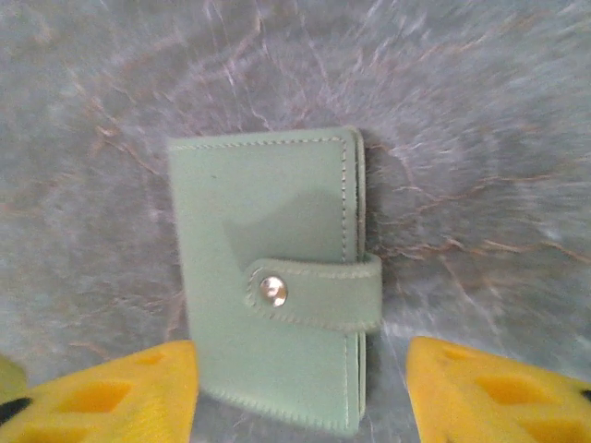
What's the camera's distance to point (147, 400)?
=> About 0.066 metres from the camera.
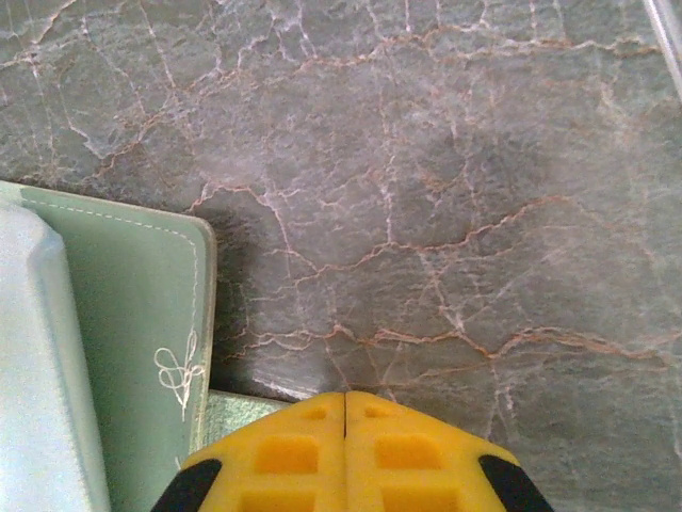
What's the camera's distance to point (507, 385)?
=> About 0.086 metres from the camera.
